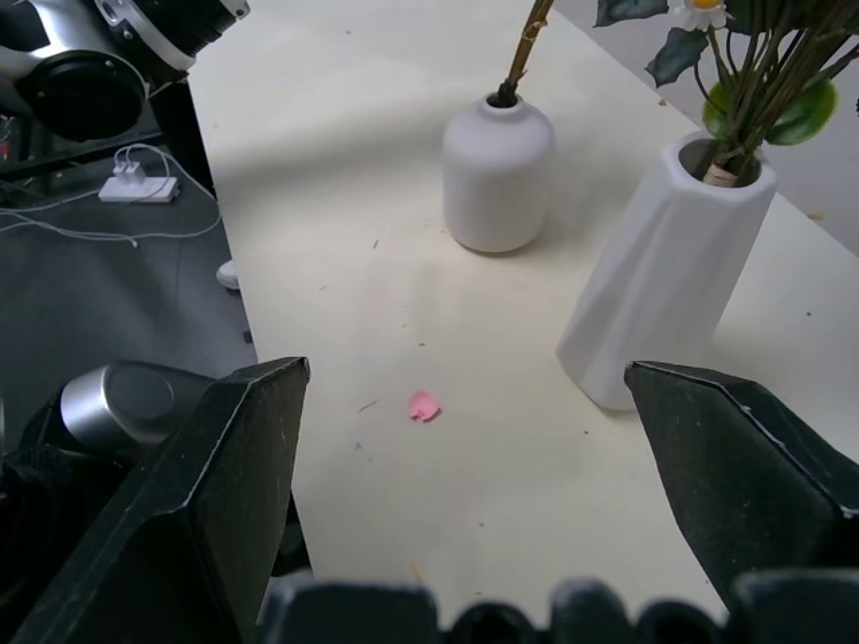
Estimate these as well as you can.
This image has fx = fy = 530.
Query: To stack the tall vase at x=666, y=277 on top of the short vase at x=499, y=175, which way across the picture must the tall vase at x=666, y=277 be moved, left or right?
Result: left
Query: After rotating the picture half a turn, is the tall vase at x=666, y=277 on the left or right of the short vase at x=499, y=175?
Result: left
